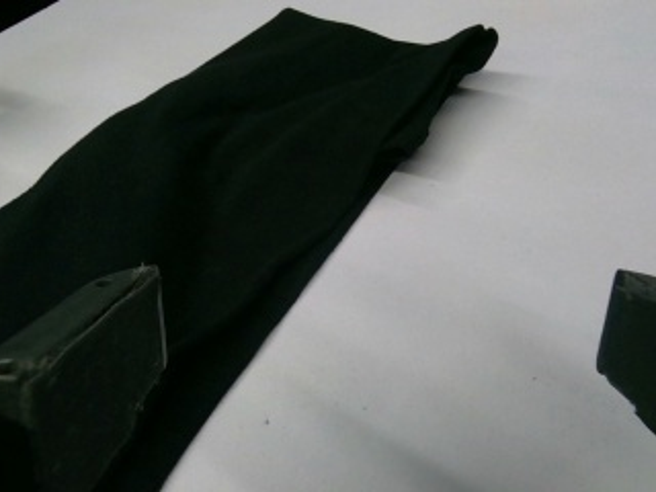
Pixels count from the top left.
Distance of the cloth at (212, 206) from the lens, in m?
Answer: Seen from the camera, the cloth at (212, 206) lies at a depth of 0.240 m.
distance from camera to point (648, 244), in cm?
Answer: Point (648, 244) appears at a camera distance of 17.3 cm.
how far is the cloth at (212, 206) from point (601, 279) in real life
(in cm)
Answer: The estimated distance from the cloth at (212, 206) to point (601, 279) is 18.5 cm.
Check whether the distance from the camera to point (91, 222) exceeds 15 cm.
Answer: yep
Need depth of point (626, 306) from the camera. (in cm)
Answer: In camera coordinates, point (626, 306) has a depth of 8.3 cm.
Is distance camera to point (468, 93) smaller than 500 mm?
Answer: yep
